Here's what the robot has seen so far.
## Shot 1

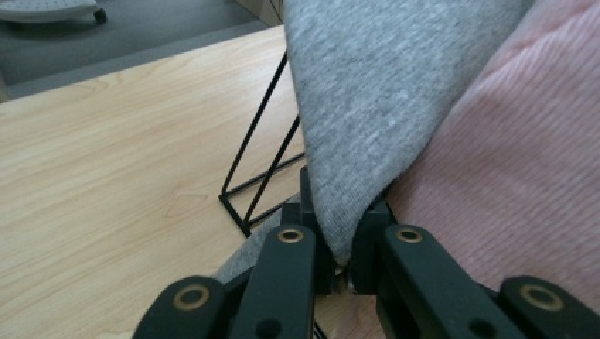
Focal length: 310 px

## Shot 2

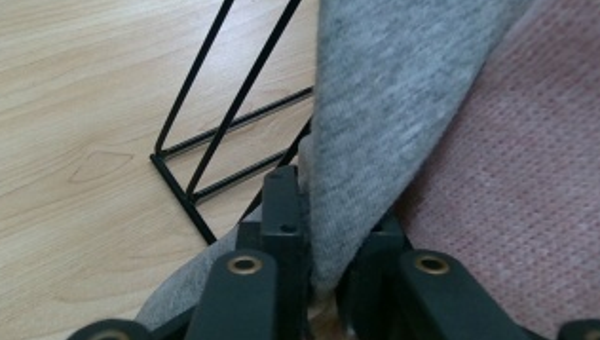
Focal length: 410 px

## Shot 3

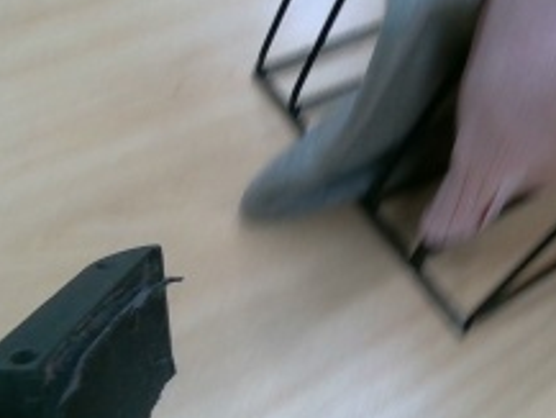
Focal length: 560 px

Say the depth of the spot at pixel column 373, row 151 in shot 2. About 78 millimeters from the camera.
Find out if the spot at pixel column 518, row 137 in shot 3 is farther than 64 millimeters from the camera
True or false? true
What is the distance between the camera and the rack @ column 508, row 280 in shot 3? About 210 millimeters.
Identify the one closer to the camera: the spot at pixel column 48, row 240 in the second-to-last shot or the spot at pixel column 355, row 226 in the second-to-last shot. Going with the spot at pixel column 355, row 226 in the second-to-last shot.
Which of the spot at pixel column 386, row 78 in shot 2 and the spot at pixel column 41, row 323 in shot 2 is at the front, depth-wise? Closer: the spot at pixel column 386, row 78 in shot 2
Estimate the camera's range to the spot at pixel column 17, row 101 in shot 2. Somewhere near 204 millimeters.
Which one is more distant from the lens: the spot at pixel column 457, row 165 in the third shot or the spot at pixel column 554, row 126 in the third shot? The spot at pixel column 457, row 165 in the third shot is farther.
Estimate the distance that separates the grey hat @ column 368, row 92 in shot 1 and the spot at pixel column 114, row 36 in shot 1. I get 1675 millimeters.
